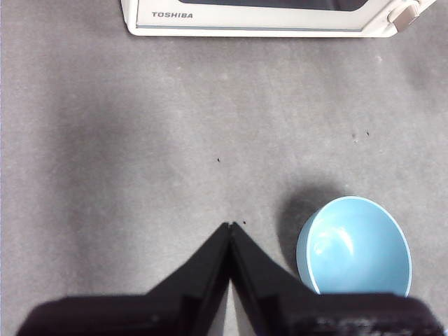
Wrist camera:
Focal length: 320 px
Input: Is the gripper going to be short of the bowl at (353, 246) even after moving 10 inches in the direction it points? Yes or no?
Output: no
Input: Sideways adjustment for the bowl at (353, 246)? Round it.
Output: 14 centimetres to the right.
